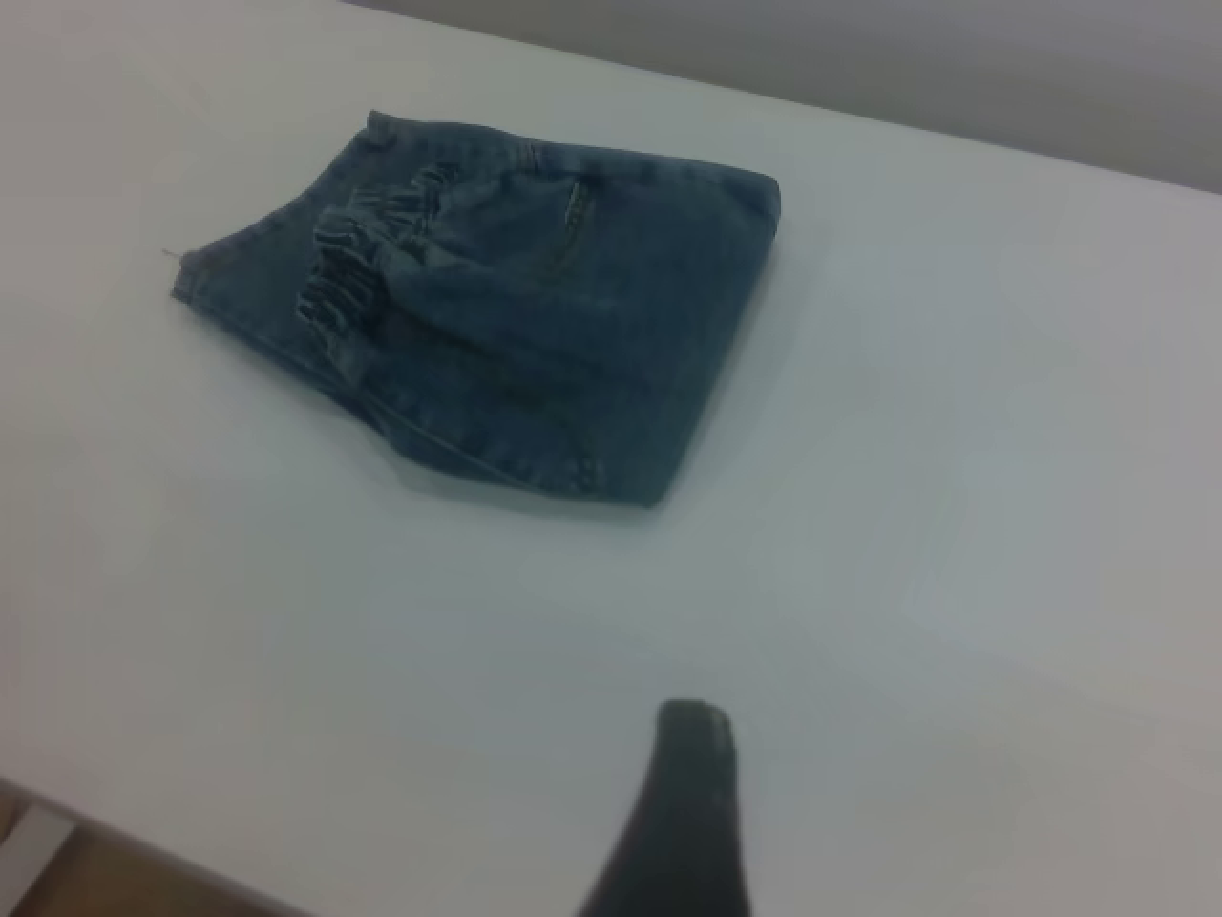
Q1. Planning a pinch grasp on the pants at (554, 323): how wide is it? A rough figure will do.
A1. 30 centimeters.

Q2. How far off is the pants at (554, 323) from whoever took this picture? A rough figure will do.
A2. 58 centimeters.

